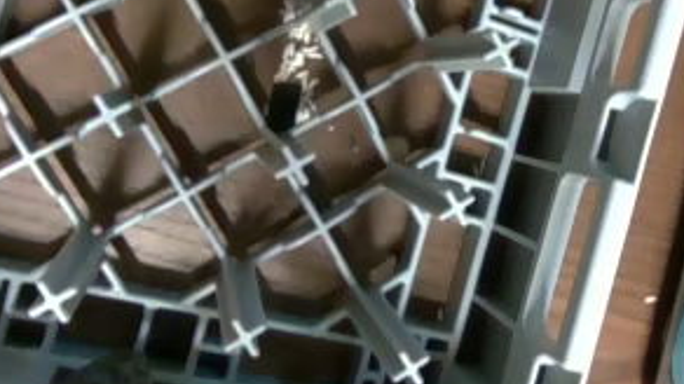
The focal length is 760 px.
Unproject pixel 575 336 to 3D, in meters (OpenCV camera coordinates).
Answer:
(0.078, 0.048, 0.251)

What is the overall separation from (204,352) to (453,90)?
14.5 cm

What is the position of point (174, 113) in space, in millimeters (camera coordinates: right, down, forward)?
(-64, -31, 310)

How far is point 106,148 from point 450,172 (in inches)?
5.35

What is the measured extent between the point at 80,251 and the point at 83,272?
10 millimetres

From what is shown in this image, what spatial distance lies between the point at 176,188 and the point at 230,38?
6.2cm

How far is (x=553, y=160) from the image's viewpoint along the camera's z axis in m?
0.302

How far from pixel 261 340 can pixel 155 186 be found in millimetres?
75

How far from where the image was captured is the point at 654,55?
9.54 inches

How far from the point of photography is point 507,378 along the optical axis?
28.9 centimetres

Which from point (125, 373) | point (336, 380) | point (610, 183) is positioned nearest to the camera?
point (125, 373)

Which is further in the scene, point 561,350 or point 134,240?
point 134,240

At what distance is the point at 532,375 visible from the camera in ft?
0.888

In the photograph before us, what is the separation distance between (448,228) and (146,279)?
0.124 meters

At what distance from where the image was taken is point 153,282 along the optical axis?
31.6 centimetres

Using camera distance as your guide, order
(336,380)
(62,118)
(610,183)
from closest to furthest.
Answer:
(610,183)
(62,118)
(336,380)

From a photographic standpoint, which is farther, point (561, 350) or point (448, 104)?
point (448, 104)

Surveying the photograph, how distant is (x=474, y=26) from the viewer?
1.040 ft

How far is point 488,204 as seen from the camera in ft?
1.072

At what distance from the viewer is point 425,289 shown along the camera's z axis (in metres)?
0.336

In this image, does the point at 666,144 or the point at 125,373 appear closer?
the point at 125,373

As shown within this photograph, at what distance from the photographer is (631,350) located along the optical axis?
1.193 ft

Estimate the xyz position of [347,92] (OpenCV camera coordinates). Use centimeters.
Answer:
(0.3, -4.2, 31.8)
